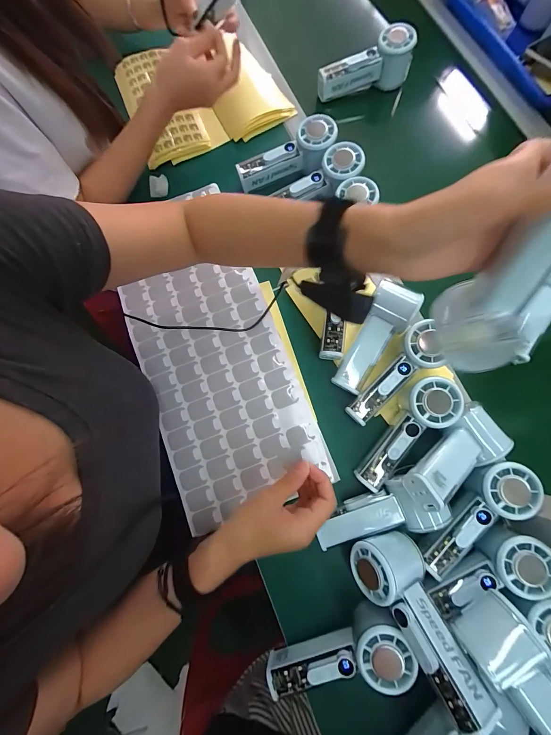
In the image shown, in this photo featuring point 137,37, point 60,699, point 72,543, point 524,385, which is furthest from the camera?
point 524,385

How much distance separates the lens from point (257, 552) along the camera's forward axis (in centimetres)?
27.8

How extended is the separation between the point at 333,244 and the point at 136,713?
1.45 metres

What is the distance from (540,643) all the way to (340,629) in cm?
18.4

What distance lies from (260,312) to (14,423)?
0.951 ft

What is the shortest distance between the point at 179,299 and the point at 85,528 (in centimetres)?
30.1

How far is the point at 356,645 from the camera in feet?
1.00

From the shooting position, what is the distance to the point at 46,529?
0.661 ft

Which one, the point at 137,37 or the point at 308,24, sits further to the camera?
the point at 308,24

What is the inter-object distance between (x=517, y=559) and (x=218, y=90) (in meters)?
0.68

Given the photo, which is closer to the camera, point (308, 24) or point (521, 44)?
point (521, 44)

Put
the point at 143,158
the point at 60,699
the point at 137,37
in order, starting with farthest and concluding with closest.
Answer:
the point at 137,37
the point at 143,158
the point at 60,699

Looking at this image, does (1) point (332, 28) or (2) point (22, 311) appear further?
(1) point (332, 28)

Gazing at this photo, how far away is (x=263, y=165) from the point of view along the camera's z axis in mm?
452

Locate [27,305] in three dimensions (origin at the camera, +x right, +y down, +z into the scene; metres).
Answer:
(-0.187, -0.047, 0.224)

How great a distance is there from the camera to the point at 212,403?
402 millimetres

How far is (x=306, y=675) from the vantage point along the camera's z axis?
1.013ft

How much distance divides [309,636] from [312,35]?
1895 millimetres

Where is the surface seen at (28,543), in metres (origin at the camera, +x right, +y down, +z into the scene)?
(-0.159, 0.113, 0.191)

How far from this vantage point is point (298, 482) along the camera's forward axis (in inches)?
11.87

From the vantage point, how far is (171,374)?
0.41 metres

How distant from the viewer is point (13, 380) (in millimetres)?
210

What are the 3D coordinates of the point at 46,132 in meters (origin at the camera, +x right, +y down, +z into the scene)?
(-0.286, -0.295, 0.373)
